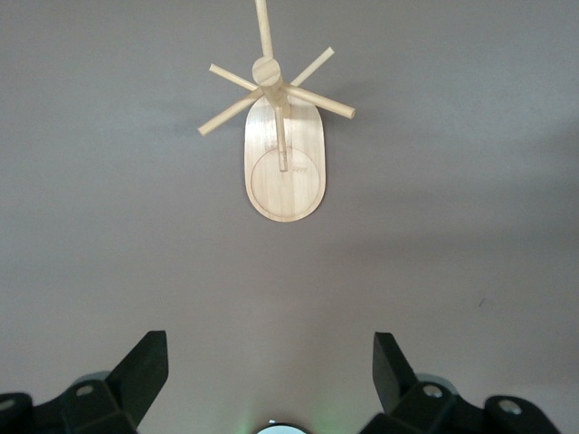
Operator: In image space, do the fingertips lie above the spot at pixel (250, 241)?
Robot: Nope.
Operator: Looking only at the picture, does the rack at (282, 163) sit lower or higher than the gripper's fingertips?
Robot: Higher.
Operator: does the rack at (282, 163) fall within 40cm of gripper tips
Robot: Yep.
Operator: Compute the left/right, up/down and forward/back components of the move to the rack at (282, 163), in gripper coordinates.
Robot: 0.2cm left, then 10.9cm up, then 27.1cm forward.
